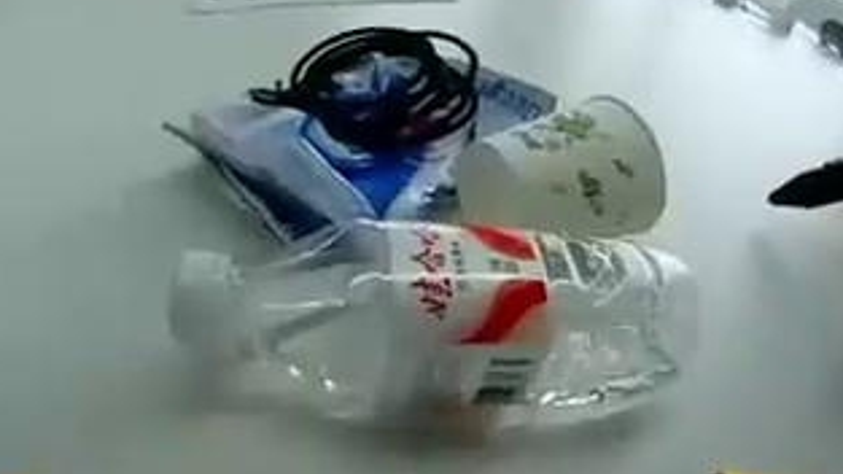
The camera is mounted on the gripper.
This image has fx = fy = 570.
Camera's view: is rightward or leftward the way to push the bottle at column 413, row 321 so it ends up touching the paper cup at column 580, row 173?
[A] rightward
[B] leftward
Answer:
A
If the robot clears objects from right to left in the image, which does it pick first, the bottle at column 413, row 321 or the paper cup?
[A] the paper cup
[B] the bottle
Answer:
A
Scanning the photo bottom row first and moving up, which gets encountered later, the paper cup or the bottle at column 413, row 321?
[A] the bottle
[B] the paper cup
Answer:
B
